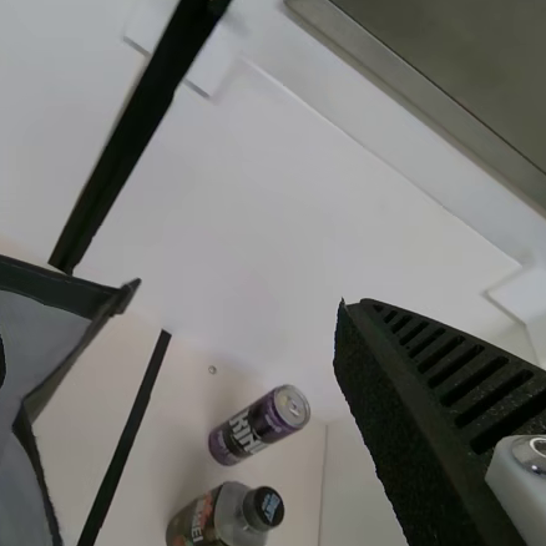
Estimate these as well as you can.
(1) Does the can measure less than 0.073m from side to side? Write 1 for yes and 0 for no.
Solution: 1
